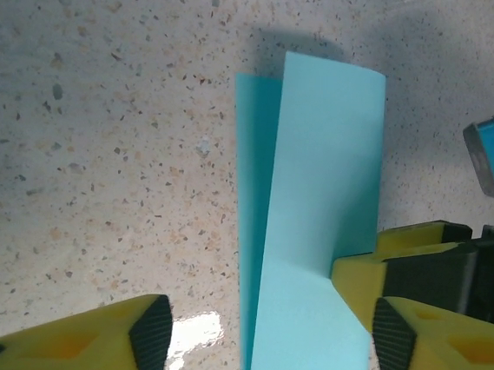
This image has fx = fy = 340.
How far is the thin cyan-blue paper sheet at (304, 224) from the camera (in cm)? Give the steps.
True size ~ 8.1 cm
Edge pixels: (240, 224), (376, 224)
Size in the image = 376 - 240 = 136 px
Distance = focal length * true size / size in the image = 340 * 8.1 / 136 = 20.2 cm
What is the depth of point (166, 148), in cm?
15.2
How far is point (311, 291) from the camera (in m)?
0.188
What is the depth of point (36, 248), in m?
0.122
